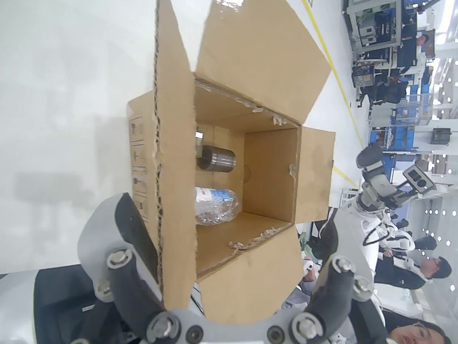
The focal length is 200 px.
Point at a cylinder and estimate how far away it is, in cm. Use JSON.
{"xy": [216, 160], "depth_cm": 39.4}
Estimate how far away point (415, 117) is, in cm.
635.1
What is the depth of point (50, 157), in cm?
23.4
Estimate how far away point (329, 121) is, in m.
3.242
